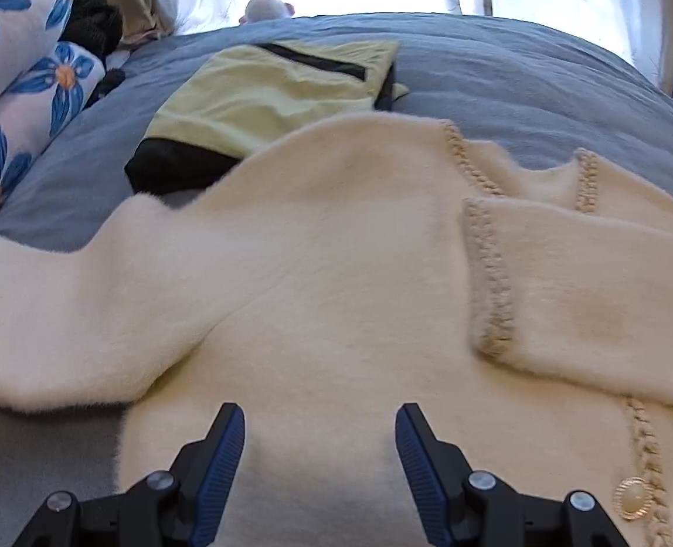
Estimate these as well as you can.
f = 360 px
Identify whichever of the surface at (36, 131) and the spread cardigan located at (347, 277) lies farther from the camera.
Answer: The surface at (36, 131) sits farther back.
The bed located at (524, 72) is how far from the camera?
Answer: 47.3 centimeters from the camera.
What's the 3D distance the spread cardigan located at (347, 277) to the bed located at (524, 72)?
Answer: Around 53.0 centimeters, point to point.
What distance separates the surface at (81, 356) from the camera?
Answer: It's 18.0 centimeters away.
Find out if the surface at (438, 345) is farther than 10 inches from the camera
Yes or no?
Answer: no
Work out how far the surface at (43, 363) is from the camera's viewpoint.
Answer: Maybe 18.3 centimeters.
